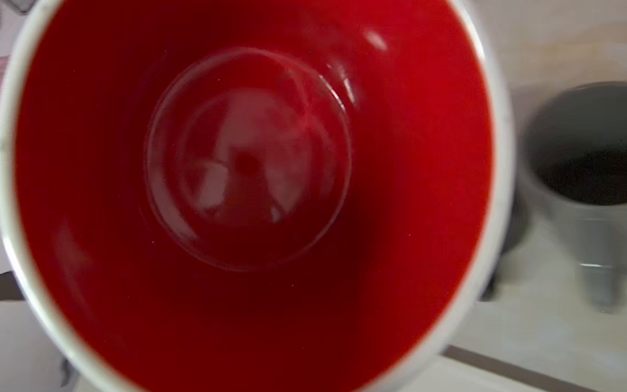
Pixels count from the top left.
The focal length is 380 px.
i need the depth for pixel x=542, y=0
Roughly 435 mm
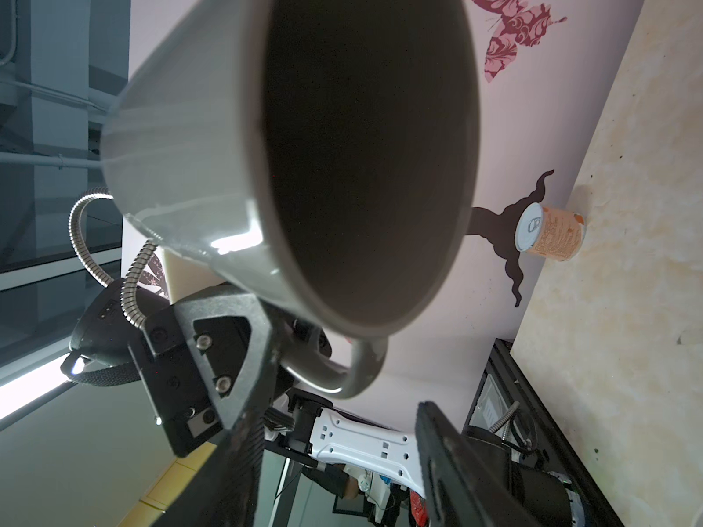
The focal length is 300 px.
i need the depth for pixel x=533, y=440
Roughly 436 mm
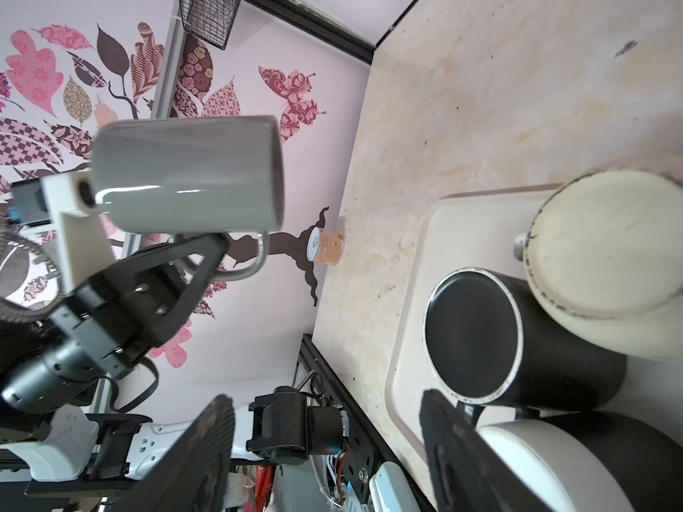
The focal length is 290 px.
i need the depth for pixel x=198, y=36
Roughly 597 mm
